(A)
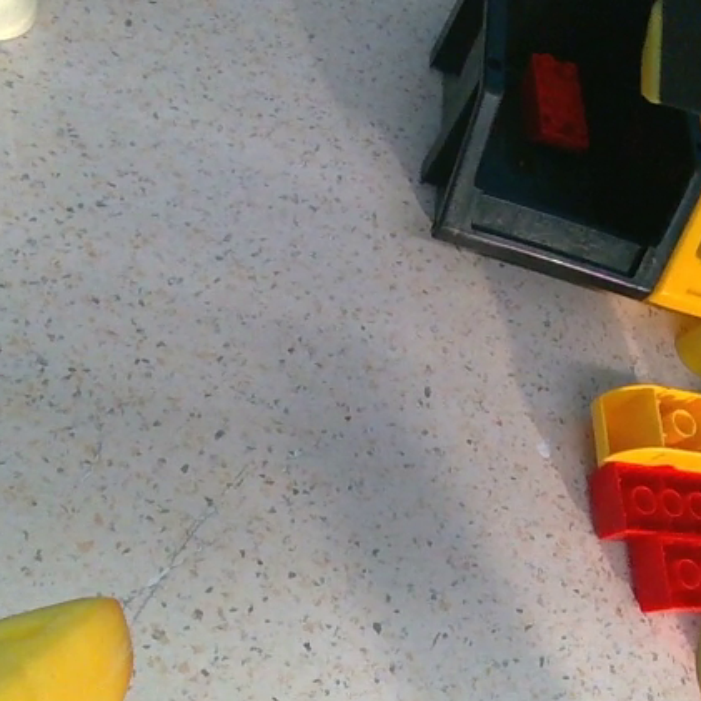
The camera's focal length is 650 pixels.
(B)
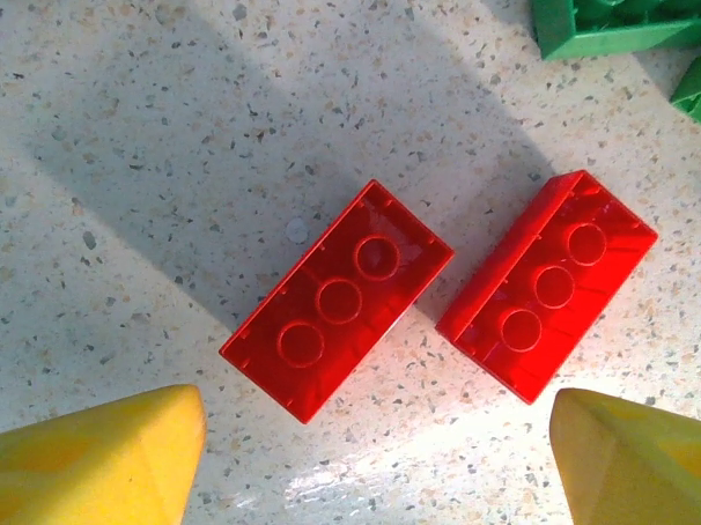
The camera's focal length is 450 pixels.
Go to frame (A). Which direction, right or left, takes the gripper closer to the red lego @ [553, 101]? Right
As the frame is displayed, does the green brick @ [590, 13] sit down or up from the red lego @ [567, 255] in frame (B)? Up
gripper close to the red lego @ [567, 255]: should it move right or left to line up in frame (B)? Right
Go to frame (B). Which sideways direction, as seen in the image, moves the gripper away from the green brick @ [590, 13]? Left
